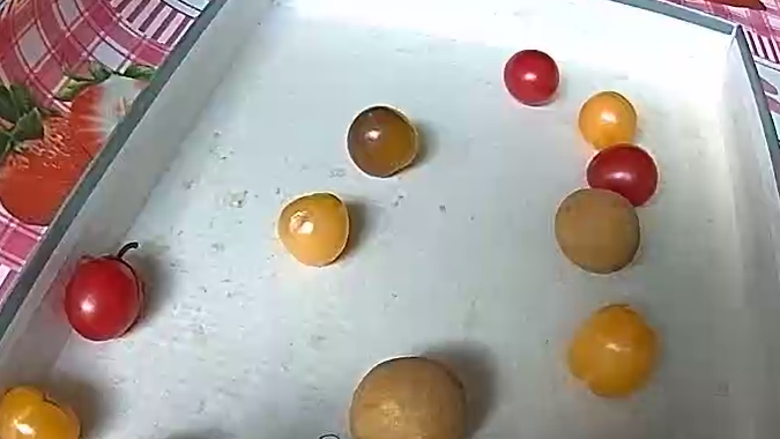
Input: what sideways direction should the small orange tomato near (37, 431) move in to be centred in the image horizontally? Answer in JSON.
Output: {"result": "right"}
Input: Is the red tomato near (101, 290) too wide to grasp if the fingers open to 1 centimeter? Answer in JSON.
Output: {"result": true}
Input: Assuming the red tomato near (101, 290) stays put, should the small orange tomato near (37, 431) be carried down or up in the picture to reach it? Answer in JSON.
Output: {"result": "up"}
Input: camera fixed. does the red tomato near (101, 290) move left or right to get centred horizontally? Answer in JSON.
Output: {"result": "right"}
